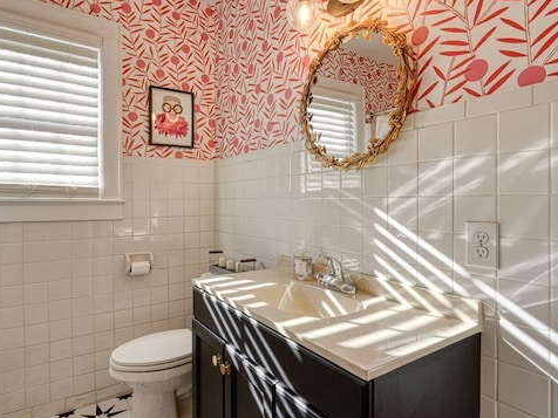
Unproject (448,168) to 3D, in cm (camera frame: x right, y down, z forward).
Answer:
(53, -13, 111)

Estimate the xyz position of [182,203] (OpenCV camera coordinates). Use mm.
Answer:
(-669, -41, 2301)

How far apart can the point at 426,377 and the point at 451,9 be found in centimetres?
109

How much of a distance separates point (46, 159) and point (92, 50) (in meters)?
0.71

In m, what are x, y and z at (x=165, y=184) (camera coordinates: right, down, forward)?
(-0.76, -0.17, 2.23)

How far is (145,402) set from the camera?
5.74ft

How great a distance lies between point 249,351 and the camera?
1.16 m

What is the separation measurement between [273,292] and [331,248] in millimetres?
317

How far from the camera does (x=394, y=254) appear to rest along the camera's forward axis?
50.3 inches

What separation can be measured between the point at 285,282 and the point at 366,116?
0.78 m

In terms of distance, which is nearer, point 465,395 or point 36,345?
point 465,395

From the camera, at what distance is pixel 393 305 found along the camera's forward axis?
1242 millimetres

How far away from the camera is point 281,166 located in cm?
180

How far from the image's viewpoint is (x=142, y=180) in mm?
2137

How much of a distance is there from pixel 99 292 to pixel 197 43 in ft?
5.84

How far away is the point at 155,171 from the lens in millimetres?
2186

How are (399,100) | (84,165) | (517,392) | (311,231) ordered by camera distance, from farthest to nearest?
(84,165), (311,231), (399,100), (517,392)

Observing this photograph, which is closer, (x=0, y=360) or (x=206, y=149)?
(x=0, y=360)

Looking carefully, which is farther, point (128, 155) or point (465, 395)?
point (128, 155)

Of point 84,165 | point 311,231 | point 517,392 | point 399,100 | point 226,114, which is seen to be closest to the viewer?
point 517,392

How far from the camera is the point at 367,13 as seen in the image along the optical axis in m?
1.36

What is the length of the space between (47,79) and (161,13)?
85cm

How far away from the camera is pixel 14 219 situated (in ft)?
5.67
